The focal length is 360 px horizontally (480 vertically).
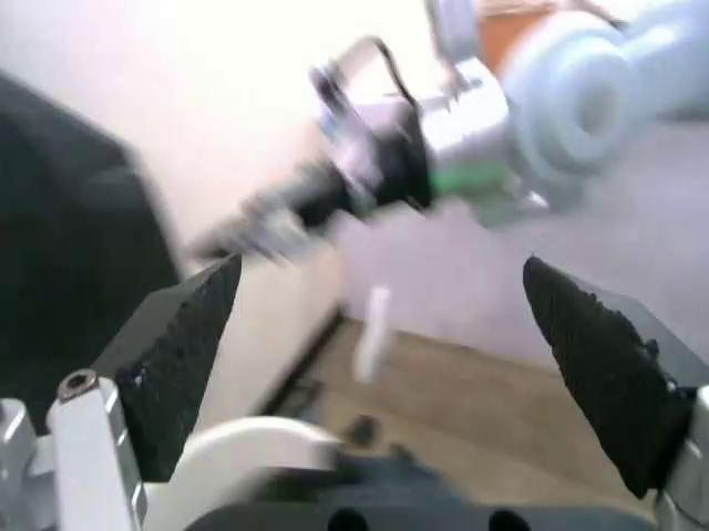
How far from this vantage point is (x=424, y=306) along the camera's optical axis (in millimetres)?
788

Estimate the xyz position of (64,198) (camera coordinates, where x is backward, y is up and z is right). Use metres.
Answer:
(-0.382, 0.057, -0.310)

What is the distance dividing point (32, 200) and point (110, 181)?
7.6 cm

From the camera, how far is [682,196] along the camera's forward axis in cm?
49.5

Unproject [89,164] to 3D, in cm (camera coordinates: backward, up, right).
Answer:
(-40.1, 8.9, -29.8)

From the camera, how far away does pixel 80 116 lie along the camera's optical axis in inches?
16.12

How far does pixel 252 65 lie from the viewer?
61.9 cm

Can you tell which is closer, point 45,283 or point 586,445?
point 45,283

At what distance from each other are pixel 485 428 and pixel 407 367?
19.3 cm

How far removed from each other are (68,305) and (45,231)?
6.3 cm

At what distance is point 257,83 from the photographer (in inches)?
24.87

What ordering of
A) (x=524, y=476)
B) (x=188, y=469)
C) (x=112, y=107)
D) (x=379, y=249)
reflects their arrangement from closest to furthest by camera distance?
(x=188, y=469)
(x=112, y=107)
(x=524, y=476)
(x=379, y=249)

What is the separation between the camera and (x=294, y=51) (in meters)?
0.71

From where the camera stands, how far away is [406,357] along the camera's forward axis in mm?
802

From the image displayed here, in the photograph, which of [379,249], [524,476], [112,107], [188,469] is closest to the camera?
[188,469]

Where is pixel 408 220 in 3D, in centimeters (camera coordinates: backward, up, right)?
(-73.6, 7.3, 11.5)

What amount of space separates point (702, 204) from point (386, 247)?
0.51 metres

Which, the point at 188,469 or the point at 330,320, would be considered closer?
the point at 188,469

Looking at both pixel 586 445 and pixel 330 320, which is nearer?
pixel 586 445

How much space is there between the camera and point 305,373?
0.81 metres

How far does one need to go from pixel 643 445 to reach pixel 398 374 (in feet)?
2.33

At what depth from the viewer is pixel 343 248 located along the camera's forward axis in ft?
2.80

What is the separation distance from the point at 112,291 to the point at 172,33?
279 millimetres
